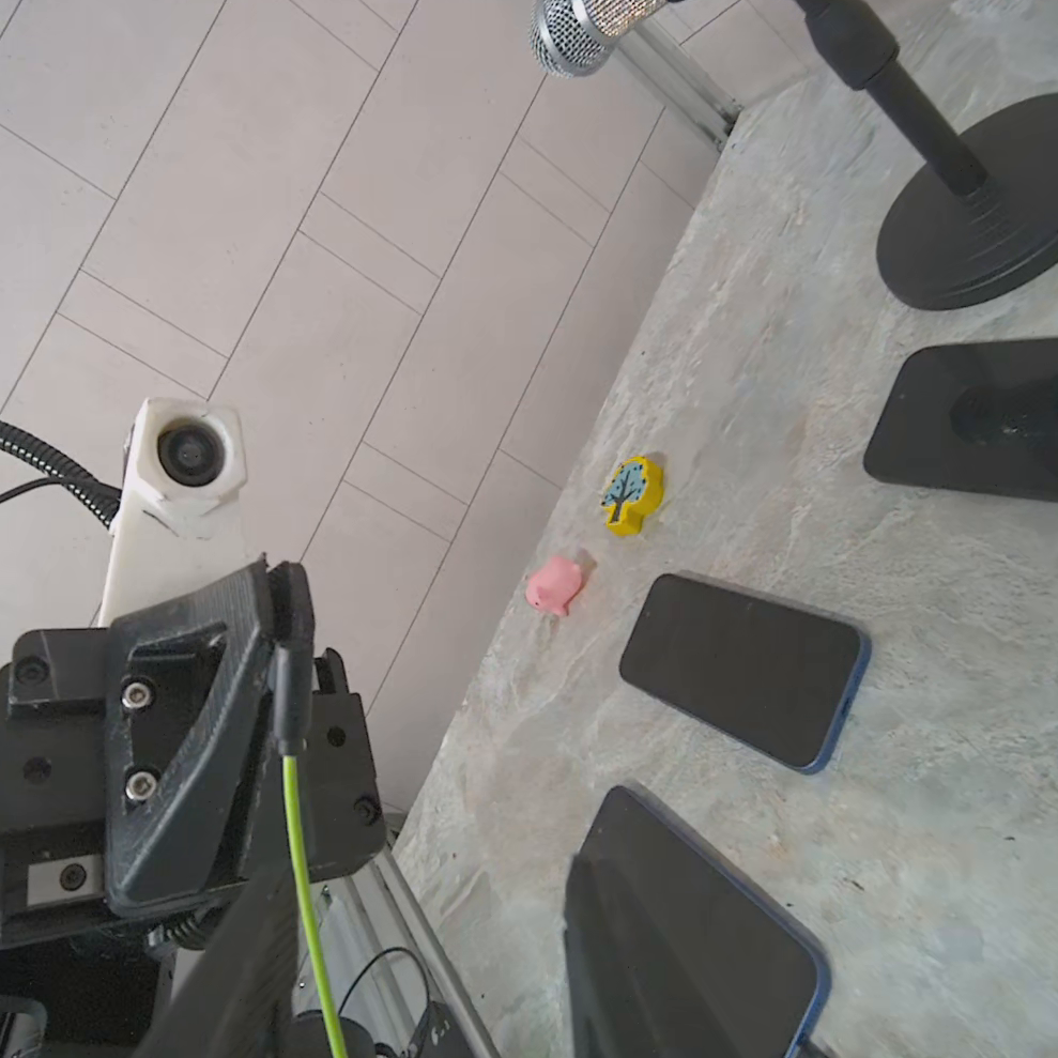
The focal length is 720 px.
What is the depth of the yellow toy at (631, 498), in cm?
50.0
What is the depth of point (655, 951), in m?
0.075
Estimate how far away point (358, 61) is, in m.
0.622
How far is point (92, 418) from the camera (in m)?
0.583
